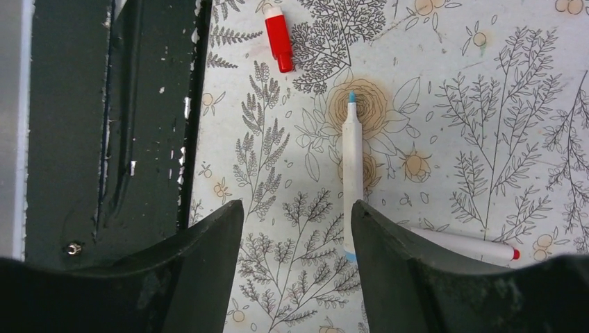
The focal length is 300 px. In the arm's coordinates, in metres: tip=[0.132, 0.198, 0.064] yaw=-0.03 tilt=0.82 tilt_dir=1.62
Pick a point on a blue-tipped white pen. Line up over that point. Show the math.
Blue-tipped white pen: pixel (352, 159)
Where the gripper would land: (303, 190)
Offset right in the picture ≈ 0.032 m
Offset up in the picture ≈ 0.022 m
Picture right, in the arm's axes = (cos(yaw), sin(yaw)) = (cos(-0.03), sin(-0.03)) = (1.000, -0.030)
Picture up, in the arm's axes = (-sin(yaw), cos(yaw)) = (0.030, 1.000)
Move = offset right × picture right + offset up × picture up = 0.032 × (1.000, -0.030) + 0.022 × (0.030, 1.000) = (0.033, 0.021) m
Target = tip + move = (0.132, 0.198) + (0.033, 0.021) = (0.165, 0.219) m
Length of the move = √(0.033² + 0.021²) = 0.039 m
Already lined up (within 0.02 m)? 0.039 ≥ 0.02, so no
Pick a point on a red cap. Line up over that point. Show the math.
Red cap: pixel (280, 31)
Where the gripper would land: (303, 190)
Offset right in the picture ≈ -0.014 m
Offset up in the picture ≈ 0.104 m
Picture right, in the arm's axes = (cos(yaw), sin(yaw)) = (cos(-0.03), sin(-0.03)) = (1.000, -0.030)
Picture up, in the arm's axes = (-sin(yaw), cos(yaw)) = (0.030, 1.000)
Move = offset right × picture right + offset up × picture up = -0.014 × (1.000, -0.030) + 0.104 × (0.030, 1.000) = (-0.011, 0.104) m
Target = tip + move = (0.132, 0.198) + (-0.011, 0.104) = (0.121, 0.302) m
Length of the move = √((-0.011)² + 0.104²) = 0.105 m
Already lined up (within 0.02 m)? 0.105 ≥ 0.02, so no
